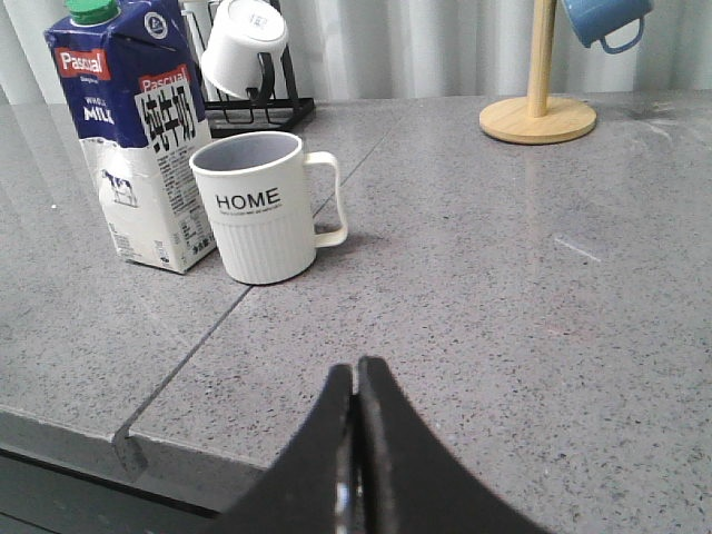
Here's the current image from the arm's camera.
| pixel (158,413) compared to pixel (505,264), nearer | pixel (158,413) |
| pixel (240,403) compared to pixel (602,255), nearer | pixel (240,403) |
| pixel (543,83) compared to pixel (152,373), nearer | pixel (152,373) |
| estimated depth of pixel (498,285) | 0.388 m |
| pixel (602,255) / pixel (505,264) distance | 0.070 m |
